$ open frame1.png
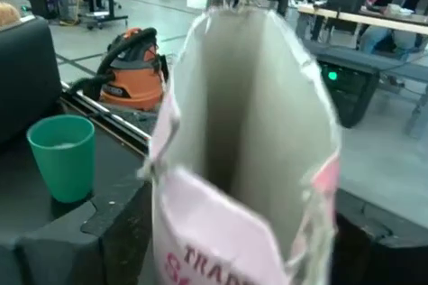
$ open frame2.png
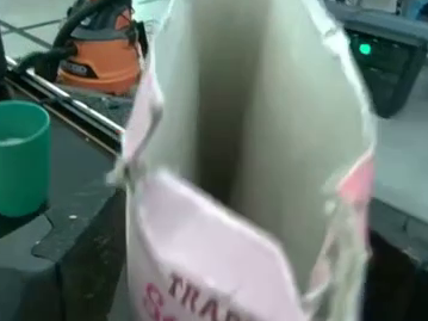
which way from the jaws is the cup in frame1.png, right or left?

Left.

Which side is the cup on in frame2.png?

Left.

